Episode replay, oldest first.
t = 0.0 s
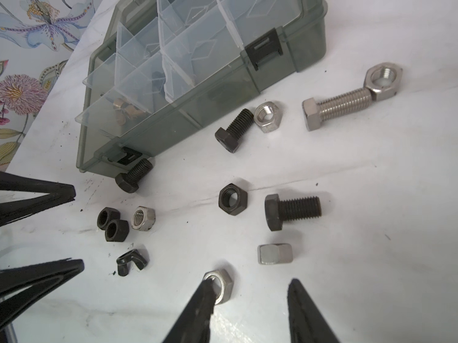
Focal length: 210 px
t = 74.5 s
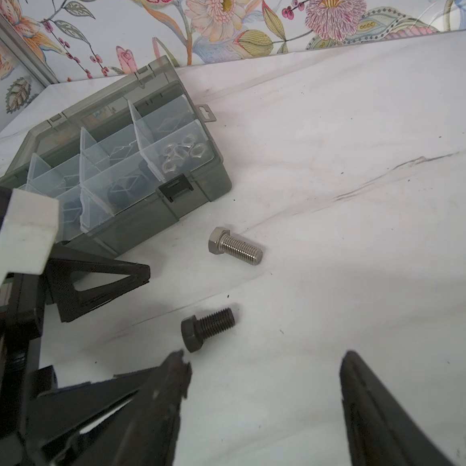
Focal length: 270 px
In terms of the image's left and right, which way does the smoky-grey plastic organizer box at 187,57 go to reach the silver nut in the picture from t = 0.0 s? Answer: right
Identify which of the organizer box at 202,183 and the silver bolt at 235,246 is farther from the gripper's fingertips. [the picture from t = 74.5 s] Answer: the organizer box
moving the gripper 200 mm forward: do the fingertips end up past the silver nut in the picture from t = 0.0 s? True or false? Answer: true
